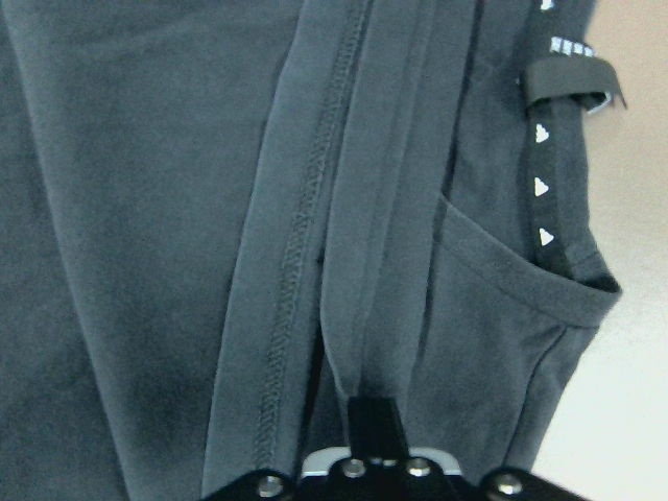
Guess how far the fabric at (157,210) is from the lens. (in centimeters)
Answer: 16.4
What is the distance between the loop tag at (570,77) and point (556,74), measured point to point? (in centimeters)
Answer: 0.5
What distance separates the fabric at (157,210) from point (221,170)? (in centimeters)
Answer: 2.6
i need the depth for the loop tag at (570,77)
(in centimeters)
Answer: 18.0
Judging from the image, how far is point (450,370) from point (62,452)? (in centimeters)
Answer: 12.9
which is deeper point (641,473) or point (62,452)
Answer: point (641,473)
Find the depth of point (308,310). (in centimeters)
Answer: 15.8
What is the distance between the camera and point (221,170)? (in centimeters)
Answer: 16.8
